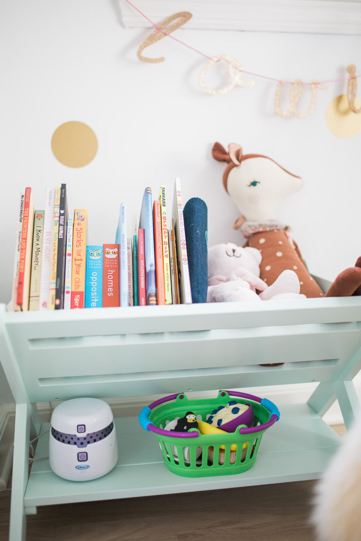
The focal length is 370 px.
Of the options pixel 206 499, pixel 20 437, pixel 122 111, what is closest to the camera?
pixel 20 437

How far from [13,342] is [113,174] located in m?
0.66

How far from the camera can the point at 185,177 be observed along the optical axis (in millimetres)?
1260

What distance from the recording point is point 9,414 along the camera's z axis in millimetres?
1223

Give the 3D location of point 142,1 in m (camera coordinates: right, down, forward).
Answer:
(-0.11, -0.82, 1.13)

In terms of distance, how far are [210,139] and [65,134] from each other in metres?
0.47

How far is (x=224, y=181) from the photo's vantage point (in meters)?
1.22

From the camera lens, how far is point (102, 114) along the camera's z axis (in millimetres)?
1190

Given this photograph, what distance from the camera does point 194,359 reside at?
0.86 m

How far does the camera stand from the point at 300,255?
1.25 metres

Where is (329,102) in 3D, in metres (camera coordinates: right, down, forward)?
(0.52, -0.58, 1.29)

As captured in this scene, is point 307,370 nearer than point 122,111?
Yes

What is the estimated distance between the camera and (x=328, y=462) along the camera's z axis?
0.95 m

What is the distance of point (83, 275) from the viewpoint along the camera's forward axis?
2.74ft

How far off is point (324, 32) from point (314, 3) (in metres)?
0.10

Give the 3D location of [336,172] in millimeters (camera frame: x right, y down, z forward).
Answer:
(563, -354, 1337)

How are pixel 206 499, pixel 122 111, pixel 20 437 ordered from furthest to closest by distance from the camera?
pixel 122 111 > pixel 206 499 > pixel 20 437

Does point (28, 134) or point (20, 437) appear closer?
point (20, 437)

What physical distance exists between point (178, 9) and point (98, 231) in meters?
0.74

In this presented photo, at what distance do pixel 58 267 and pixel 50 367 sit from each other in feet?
0.74

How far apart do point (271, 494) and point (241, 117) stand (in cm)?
117

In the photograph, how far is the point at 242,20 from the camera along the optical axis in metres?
1.20
